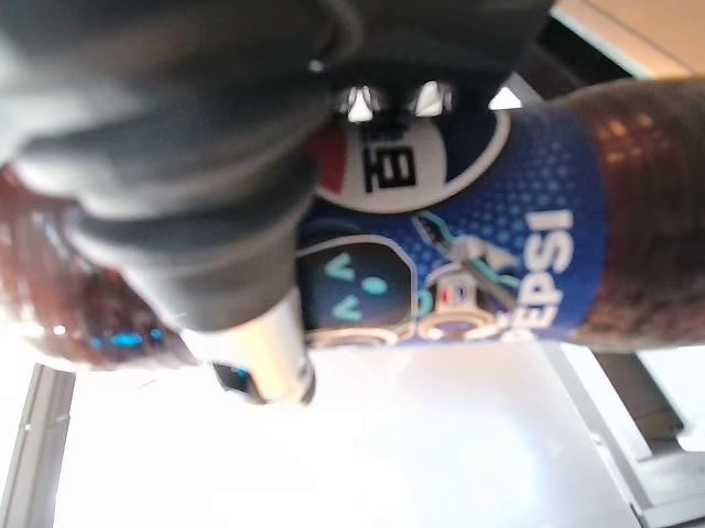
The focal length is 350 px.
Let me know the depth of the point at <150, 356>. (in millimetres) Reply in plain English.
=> 85 mm from the camera.
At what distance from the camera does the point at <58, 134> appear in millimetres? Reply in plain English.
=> About 42 mm from the camera.
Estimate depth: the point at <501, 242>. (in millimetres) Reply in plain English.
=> Around 73 mm.
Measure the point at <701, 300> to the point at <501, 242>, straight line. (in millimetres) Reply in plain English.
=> About 47 mm apart.
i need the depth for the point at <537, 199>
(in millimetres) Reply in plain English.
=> 72 mm or so.
